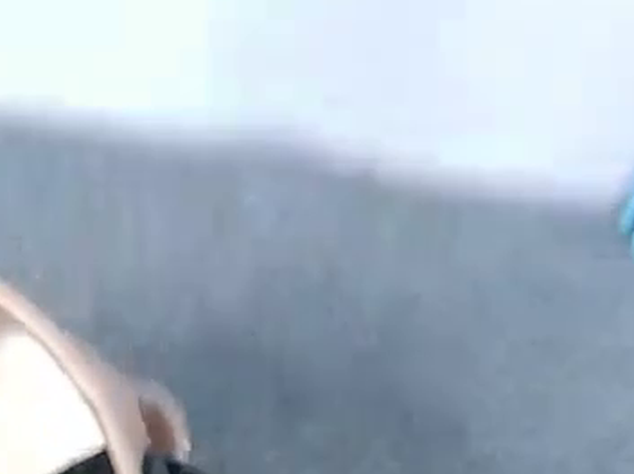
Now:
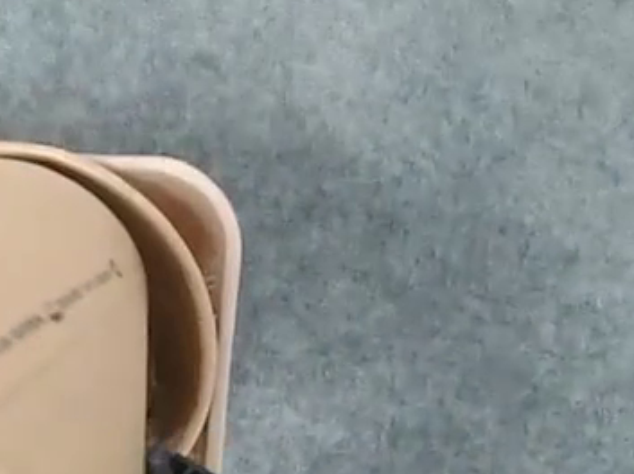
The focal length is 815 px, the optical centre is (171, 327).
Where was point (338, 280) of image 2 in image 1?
[275, 450]
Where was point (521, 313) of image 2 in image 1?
[434, 470]
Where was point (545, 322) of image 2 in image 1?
out of view
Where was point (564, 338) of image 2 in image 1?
out of view
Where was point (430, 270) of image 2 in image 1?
[352, 437]
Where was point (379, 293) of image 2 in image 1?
[311, 459]
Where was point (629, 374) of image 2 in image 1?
out of view
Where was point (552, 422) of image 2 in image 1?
out of view
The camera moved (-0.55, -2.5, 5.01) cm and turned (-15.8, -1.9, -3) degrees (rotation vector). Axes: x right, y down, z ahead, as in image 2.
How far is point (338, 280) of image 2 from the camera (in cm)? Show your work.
Match in image 1: (275, 450)
Lens distortion: small
Corrected for the turn = (275, 450) rotated by (15.8, 1.9, 3) degrees = (302, 230)
Shift in y = 230 - 280 = -50 px
Pixels from centre = 230 - 327 = -97 px
Depth = (focal length * move down - pixels from centre * move ahead) / shift = (815 * (-2.5) - (-97) * 5.01) / (-50) = (-2037.5 - (-485.97)) / (-50) = -1551.53 / (-50) = 31.0 cm
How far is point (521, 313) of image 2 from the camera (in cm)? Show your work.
Match in image 1: (434, 470)
Lens distortion: small
Corrected for the turn = (434, 470) rotated by (15.8, 1.9, 3) degrees = (459, 258)
Shift in x = 459 - 521 = -62 px
Pixels from centre = 459 - 171 = 288 px
Depth = (focal length * move right - pixels from centre * move ahead) / shift = (815 * (-0.55) - 288 * 5.01) / (-62) = (-448.25 - 1442.88) / (-62) = -1891.13 / (-62) = 30.5 cm
